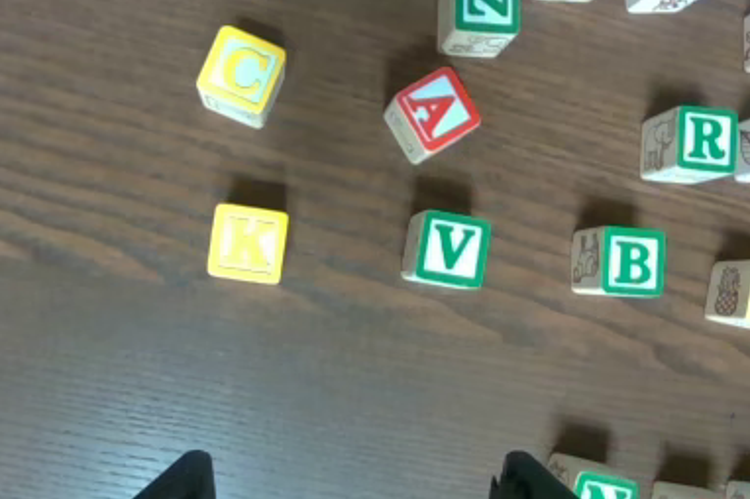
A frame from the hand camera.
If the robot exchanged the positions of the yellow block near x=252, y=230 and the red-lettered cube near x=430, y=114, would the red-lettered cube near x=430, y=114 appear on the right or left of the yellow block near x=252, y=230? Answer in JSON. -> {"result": "left"}
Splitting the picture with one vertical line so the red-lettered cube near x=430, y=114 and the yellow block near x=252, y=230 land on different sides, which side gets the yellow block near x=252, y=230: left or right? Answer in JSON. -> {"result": "left"}
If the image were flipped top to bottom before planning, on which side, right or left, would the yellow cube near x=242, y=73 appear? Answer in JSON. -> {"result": "left"}
